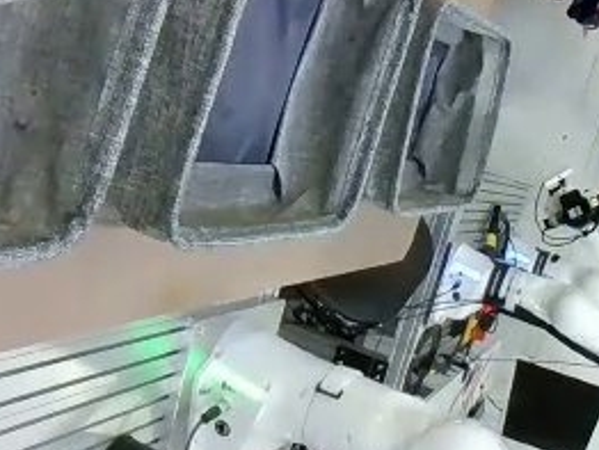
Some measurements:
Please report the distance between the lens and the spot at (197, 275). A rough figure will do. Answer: about 67 cm
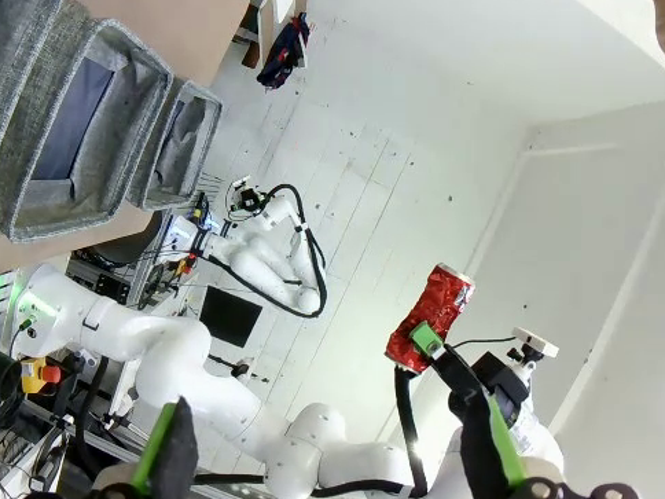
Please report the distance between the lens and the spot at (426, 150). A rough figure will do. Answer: about 387 cm
